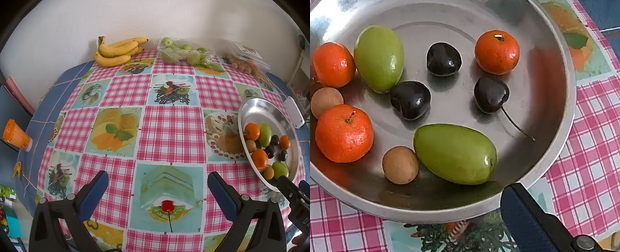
Which is nearer to the camera, would you say: point (362,45) or point (415,70)?
Point (362,45).

Which of these two is further from the camera: point (405,199), point (579,215)?
Point (579,215).

Kindly provide the distance between point (398,74) and the round metal plate located at (540,14).
13.1 cm.

How far is it from point (405,199) over to point (362,45)?
11.4 cm.

Checking: how far is the round metal plate located at (540,14) from my camera right now?
21.4 cm.

Find the depth of point (398,74).
18.8 cm.

